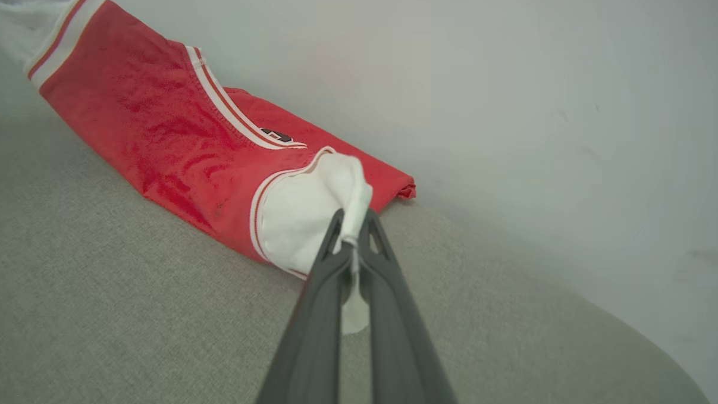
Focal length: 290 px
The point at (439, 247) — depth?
Roughly 30.5 cm.
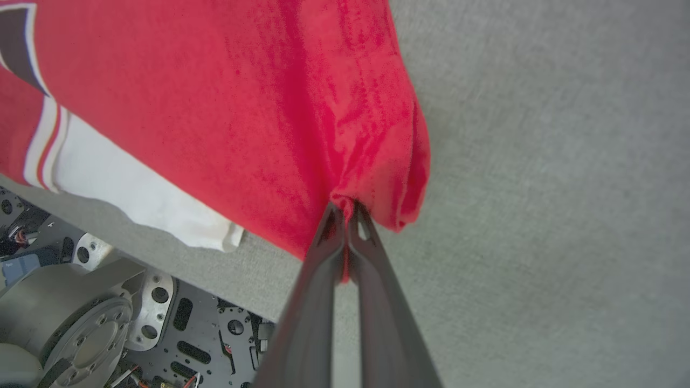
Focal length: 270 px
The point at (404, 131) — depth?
Roughly 12.3 cm.
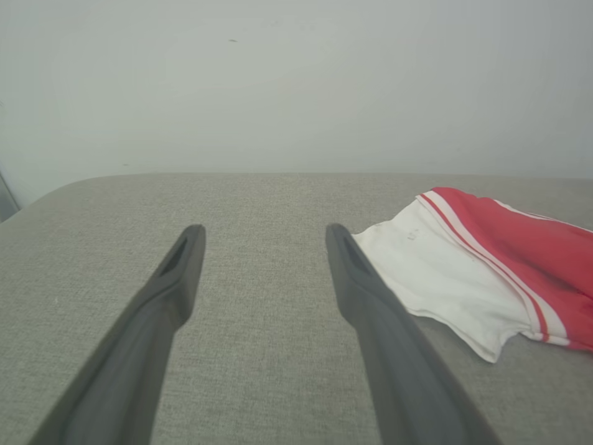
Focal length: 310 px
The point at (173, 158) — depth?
Roughly 62.7 cm.
